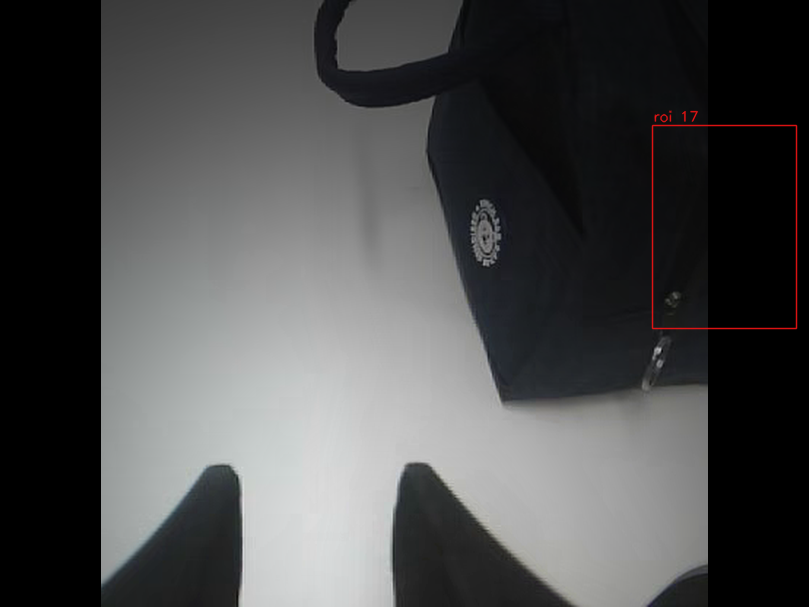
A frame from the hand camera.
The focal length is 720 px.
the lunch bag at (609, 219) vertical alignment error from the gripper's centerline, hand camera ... 1.3 centimetres up.
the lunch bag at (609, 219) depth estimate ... 28.4 centimetres.
